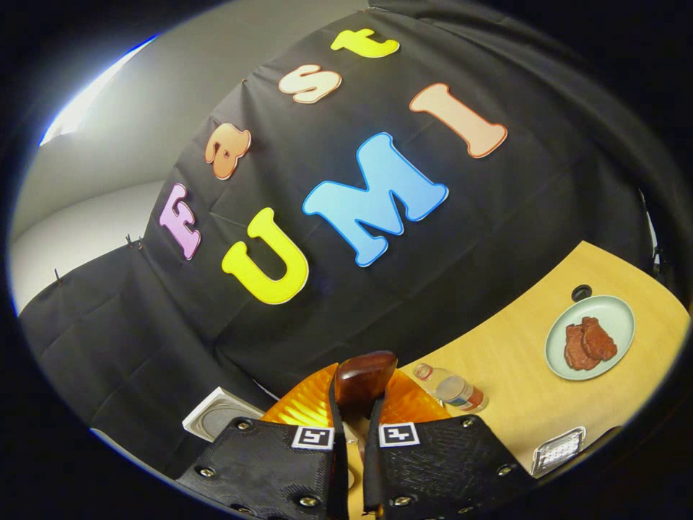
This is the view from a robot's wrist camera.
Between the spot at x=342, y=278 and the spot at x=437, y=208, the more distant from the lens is the spot at x=342, y=278.
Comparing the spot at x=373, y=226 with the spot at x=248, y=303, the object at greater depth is the spot at x=248, y=303.
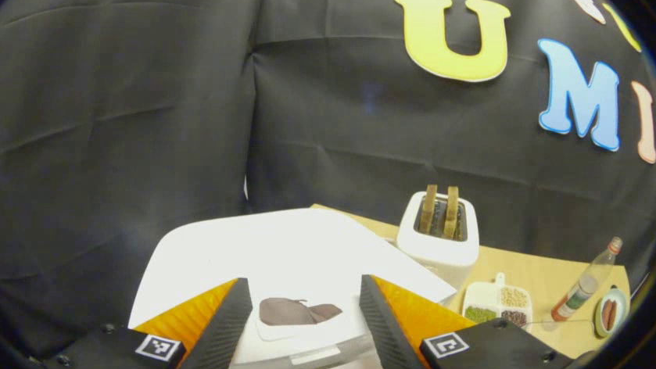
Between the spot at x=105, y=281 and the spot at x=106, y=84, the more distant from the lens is the spot at x=105, y=281.
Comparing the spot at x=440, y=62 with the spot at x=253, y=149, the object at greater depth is the spot at x=253, y=149.
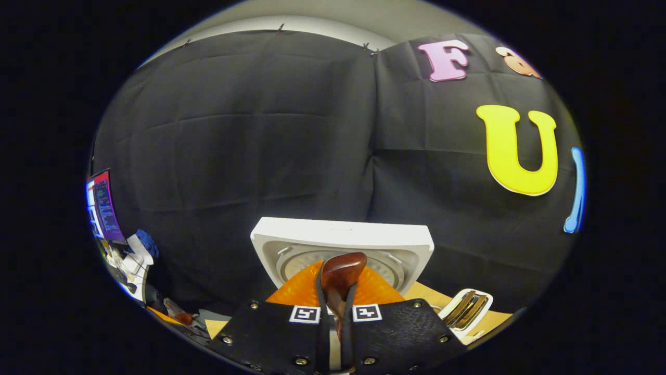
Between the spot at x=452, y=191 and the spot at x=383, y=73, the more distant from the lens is the spot at x=383, y=73.
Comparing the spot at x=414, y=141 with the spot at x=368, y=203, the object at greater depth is the spot at x=368, y=203.
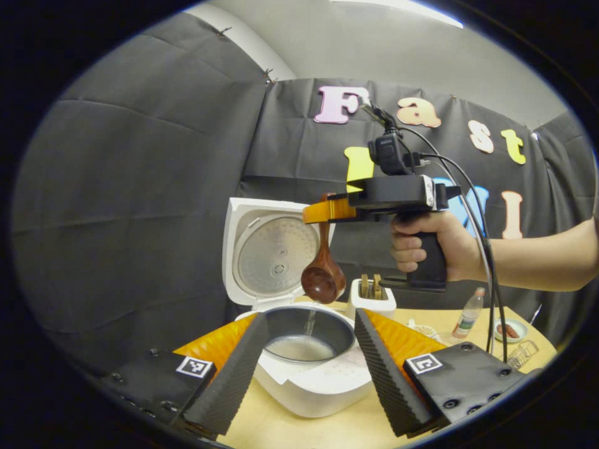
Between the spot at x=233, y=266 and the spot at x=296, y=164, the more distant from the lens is the spot at x=296, y=164.
